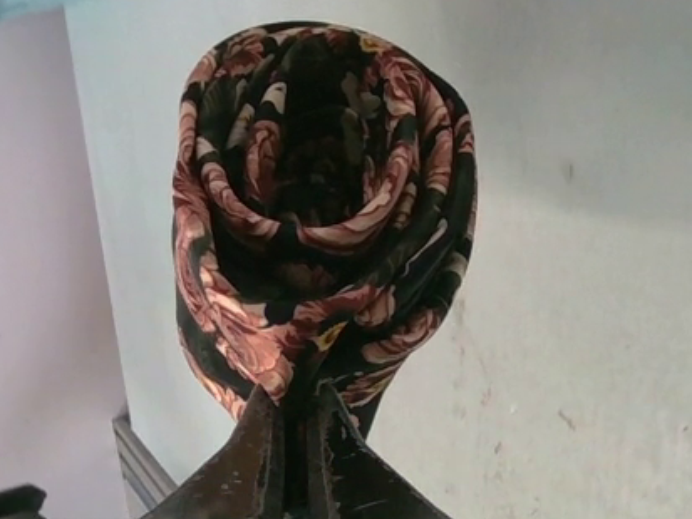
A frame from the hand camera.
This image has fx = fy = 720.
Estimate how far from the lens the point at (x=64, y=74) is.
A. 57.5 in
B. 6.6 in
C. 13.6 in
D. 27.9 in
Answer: D
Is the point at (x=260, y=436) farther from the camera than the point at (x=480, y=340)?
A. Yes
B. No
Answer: B
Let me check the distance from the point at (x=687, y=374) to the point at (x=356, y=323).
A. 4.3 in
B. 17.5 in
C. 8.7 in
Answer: A
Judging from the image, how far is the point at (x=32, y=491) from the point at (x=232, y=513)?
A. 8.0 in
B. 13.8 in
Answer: B
